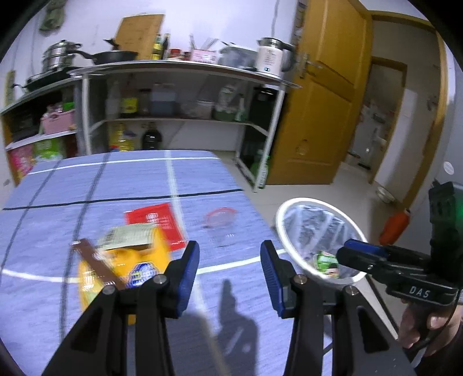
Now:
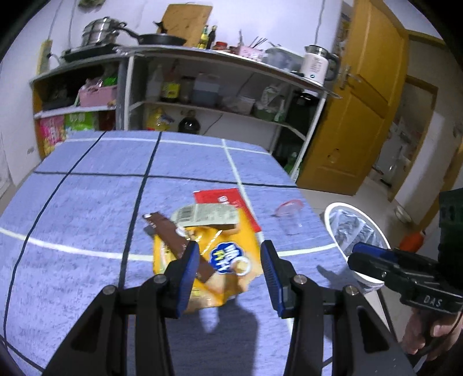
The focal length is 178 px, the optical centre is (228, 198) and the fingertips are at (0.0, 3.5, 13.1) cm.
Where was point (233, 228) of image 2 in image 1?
[147, 248]
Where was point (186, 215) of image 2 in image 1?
[109, 239]
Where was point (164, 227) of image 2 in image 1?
[87, 252]
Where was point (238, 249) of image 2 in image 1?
[152, 269]
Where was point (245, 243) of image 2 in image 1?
[160, 262]
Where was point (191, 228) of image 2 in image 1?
[112, 251]
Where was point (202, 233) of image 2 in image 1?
[122, 255]
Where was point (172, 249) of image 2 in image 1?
[96, 271]
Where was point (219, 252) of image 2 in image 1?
[136, 273]
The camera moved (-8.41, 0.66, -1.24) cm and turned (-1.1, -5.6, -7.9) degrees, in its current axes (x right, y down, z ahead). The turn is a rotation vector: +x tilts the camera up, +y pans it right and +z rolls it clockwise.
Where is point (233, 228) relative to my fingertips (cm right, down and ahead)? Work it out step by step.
In image 1: (147, 248)
Lens distortion: too large to triangulate
Estimated depth ~ 19.5 cm
Right of the camera = (x - centre x) * depth / focal length = (233 - 228) * 19.5 / 178 = 0.5 cm
Down from the camera = (y - centre y) * depth / focal length = (228 - 198) * 19.5 / 178 = 3.3 cm
Offset = (right, down, depth) - fingertips = (0.5, 3.3, 19.5) - (0.0, 3.5, 13.1) = (0.5, -0.2, 6.4) cm
Between the fingers? no
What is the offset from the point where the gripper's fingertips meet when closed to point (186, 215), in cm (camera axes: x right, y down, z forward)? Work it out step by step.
In image 1: (109, 239)
Lens distortion: too large to triangulate
Estimated depth ~ 20.4 cm
Right of the camera ~ -5.0 cm
Down from the camera ~ 2.0 cm
Offset = (right, down, depth) - fingertips = (-5.0, 2.0, 20.4) - (0.0, 3.5, 13.1) = (-5.0, -1.5, 7.3) cm
Between the fingers? no
